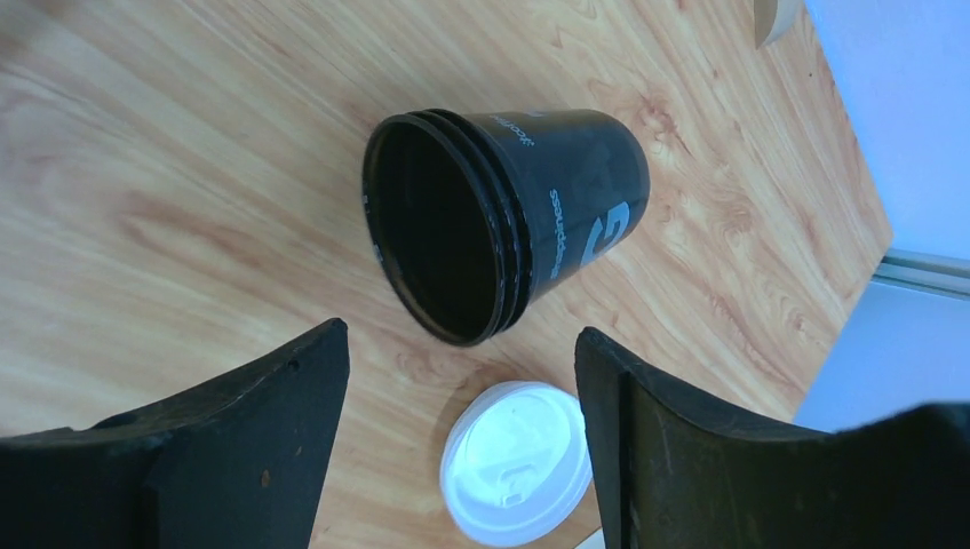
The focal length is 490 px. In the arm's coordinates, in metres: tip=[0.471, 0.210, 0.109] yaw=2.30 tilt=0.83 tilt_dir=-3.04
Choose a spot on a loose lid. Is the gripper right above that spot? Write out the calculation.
Loose lid: at (515, 458)
Where the gripper would land: (363, 273)
Gap right in the image ~ 0.077 m
Gap up in the image ~ -0.118 m
Image right, in the arm's axes = (cos(yaw), sin(yaw)) = (cos(2.30), sin(2.30)) = (-0.666, 0.746)
Image up, in the arm's axes = (-sin(yaw), cos(yaw)) = (-0.746, -0.666)
Move = gap right * image right + gap up * image up = 0.077 * (-0.666, 0.746) + (-0.118) * (-0.746, -0.666) = (0.037, 0.136) m
Target = tip + move = (0.471, 0.210) + (0.037, 0.136) = (0.508, 0.346) m
Length of the move = sqrt(0.037**2 + 0.136**2) = 0.141 m
Lined up (within 0.02 m)? 0.141 >= 0.02, so no
